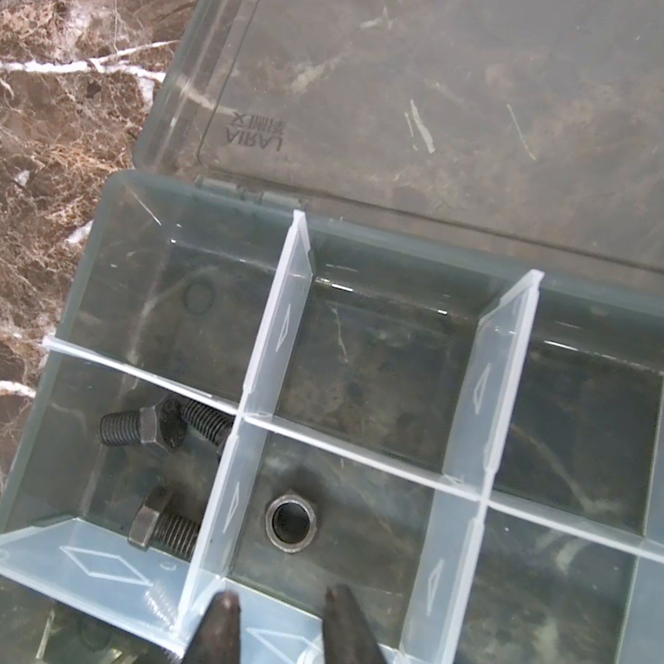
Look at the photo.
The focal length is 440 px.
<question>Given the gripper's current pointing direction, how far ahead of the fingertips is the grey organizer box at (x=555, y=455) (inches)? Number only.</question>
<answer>2.8</answer>
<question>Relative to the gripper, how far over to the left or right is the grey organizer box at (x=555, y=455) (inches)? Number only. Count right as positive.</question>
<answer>+4.2</answer>
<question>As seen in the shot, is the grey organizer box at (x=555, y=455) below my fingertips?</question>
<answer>no</answer>
